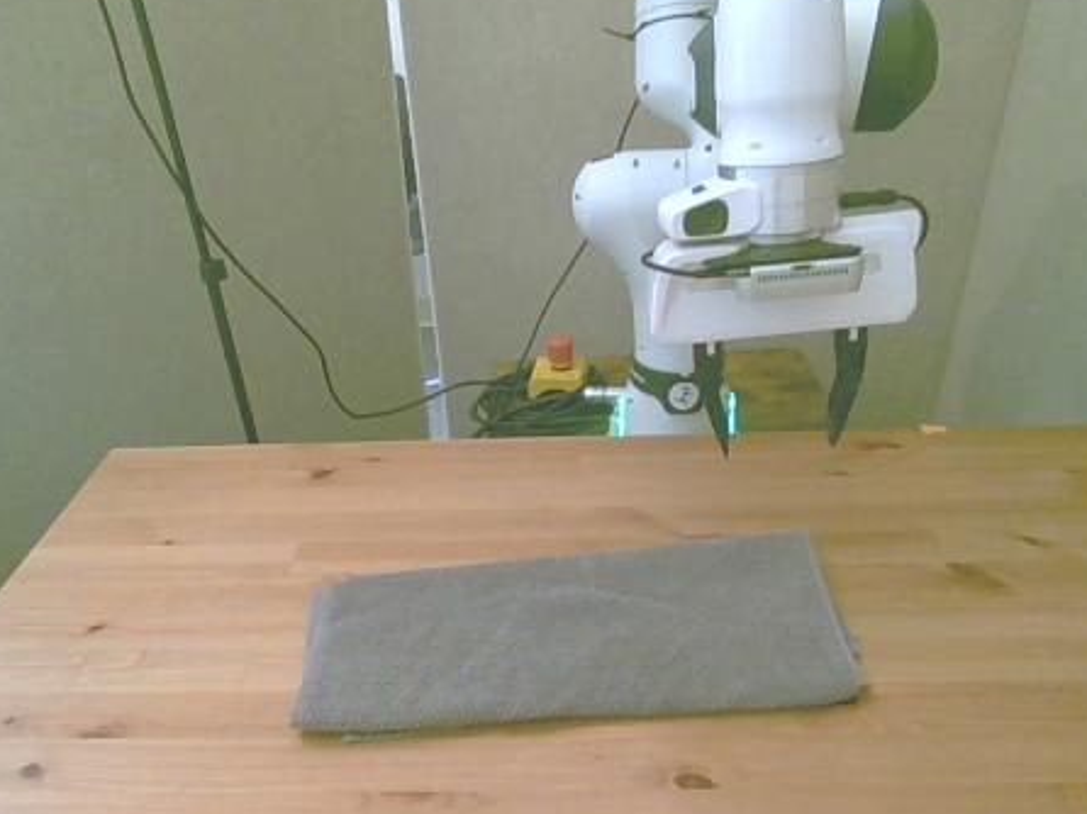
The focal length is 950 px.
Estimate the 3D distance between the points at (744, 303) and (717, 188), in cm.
8.4
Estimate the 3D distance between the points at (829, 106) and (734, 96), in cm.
6.2
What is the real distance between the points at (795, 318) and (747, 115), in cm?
15.0
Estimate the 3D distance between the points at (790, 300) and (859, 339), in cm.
6.6
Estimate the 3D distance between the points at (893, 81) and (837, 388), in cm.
22.3
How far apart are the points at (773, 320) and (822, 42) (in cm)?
18.7
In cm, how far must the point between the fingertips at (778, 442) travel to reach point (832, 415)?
4.7
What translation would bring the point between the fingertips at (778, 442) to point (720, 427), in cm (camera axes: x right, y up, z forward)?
-5.1, 1.0, -1.8
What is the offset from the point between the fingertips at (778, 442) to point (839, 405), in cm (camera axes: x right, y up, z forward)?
4.1, 2.7, -2.6
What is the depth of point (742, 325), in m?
0.71
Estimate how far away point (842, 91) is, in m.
0.63
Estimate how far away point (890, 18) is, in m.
0.68
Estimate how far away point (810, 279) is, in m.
0.70
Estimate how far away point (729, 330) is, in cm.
71.3
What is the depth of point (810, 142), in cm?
63.3
